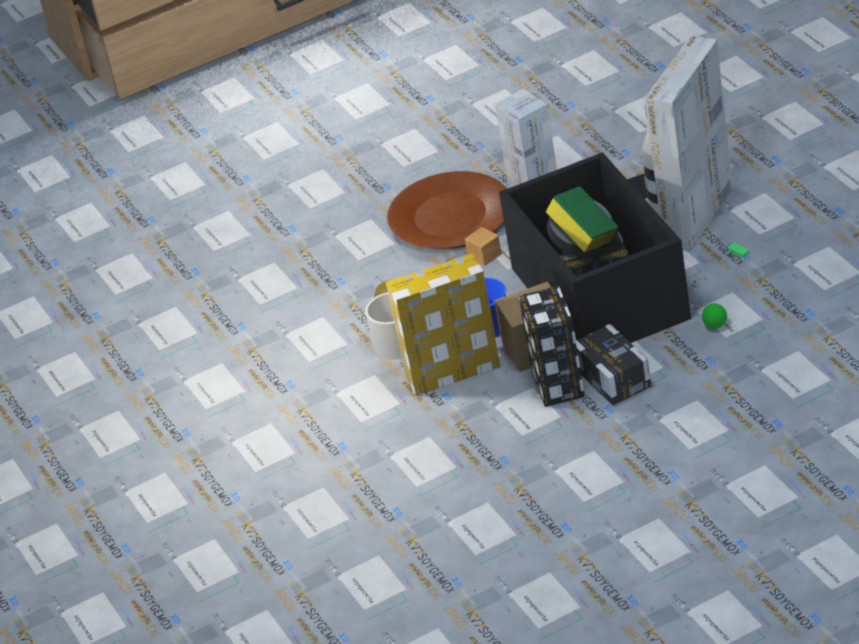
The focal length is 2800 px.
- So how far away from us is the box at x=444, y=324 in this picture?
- 4.63 metres
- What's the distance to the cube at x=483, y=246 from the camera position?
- 4.92 metres
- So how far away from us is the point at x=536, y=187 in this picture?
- 4.83 metres
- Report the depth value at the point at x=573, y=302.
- 4.64 metres
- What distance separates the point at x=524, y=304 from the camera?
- 4.57 metres
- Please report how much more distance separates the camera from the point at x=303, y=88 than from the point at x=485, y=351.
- 0.78 metres
